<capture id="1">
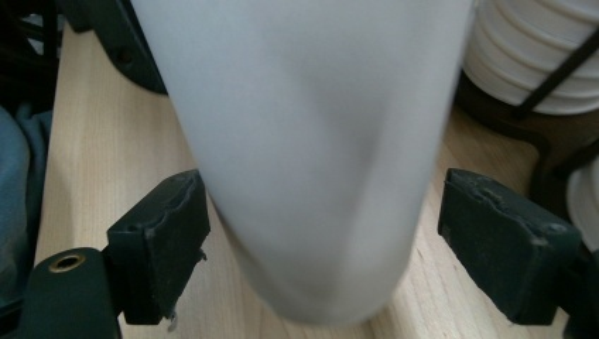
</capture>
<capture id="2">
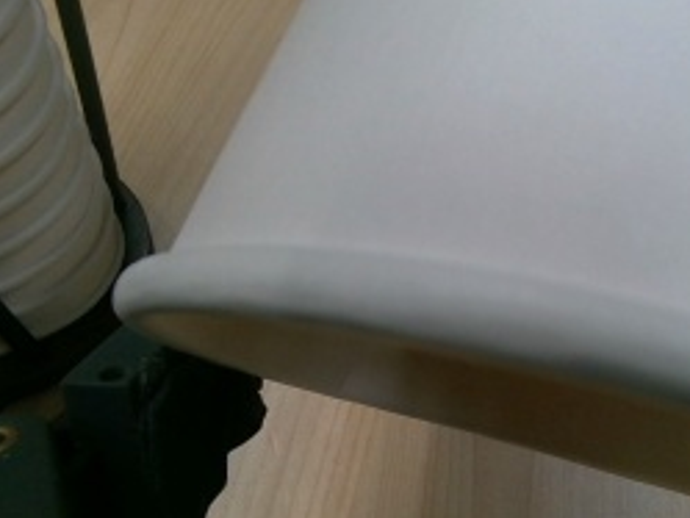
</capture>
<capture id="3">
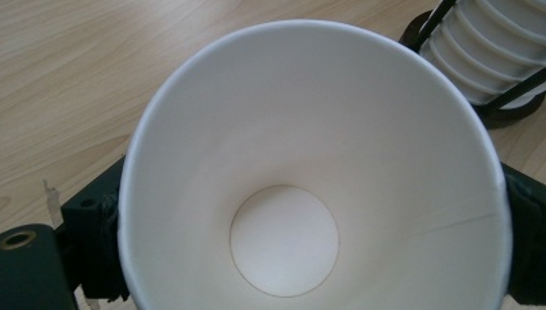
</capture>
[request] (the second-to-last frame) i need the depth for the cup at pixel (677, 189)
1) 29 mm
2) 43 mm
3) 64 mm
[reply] 2
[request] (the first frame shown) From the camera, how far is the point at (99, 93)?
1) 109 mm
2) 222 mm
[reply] 2
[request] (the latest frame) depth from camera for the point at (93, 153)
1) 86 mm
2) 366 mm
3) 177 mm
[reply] 3
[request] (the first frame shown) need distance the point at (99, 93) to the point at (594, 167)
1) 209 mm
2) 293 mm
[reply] 2
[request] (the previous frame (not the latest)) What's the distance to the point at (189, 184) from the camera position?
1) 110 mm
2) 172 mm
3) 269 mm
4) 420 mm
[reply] 3
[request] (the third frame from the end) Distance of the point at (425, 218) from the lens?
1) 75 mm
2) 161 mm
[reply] 2
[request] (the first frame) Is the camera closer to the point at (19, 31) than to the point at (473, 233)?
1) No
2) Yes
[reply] 1
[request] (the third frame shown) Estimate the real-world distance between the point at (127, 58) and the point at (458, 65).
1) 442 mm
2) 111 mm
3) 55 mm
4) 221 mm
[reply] 4
